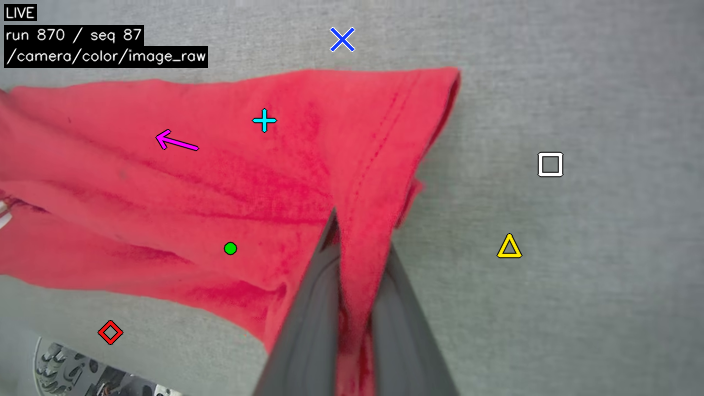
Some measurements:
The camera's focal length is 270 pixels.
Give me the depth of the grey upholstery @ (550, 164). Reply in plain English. The depth is 11.1 cm.
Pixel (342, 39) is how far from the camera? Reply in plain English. The depth is 13.6 cm.
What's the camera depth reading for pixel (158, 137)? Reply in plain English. Looks like 15.9 cm.
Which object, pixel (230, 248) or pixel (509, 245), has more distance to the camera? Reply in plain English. The more distant is pixel (230, 248).
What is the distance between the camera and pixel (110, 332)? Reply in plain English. It's roughly 18.1 cm from the lens.
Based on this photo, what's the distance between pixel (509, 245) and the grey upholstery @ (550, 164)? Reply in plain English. Looks like 3.8 cm.
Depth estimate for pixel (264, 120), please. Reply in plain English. The depth is 13.4 cm.
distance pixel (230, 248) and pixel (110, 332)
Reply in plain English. It comes to 13.3 cm.
